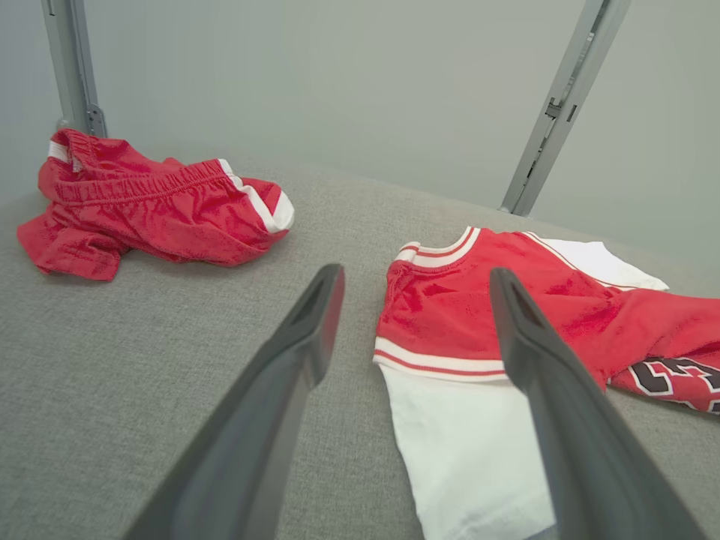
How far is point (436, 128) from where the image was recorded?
77.9 cm

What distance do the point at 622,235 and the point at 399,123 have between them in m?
0.607

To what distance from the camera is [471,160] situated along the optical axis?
802mm

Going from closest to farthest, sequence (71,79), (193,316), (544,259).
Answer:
(193,316) < (544,259) < (71,79)

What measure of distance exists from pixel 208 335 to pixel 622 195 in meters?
0.901

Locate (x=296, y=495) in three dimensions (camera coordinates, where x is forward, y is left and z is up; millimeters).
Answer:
(192, 32, -114)

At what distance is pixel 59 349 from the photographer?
0.229 m

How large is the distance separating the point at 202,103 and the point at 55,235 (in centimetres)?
67.4

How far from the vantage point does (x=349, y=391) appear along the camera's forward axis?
233 mm

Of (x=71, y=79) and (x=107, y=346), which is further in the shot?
(x=71, y=79)

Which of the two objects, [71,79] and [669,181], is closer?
[669,181]

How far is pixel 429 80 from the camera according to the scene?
728 mm

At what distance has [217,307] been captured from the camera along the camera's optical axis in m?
0.268

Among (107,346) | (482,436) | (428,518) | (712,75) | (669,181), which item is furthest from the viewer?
(669,181)

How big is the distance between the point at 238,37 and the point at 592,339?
2.732 feet

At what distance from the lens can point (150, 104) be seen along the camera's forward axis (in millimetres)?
867

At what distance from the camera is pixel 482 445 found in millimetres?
206

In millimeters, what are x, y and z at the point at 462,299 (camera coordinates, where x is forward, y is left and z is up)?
(285, -81, -23)

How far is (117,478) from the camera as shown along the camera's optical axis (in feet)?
0.616

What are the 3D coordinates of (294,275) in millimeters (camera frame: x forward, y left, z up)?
(304, 52, -4)

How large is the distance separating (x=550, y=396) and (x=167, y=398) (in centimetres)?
21.2

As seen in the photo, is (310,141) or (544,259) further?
(310,141)

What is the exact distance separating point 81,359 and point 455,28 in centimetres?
75.8
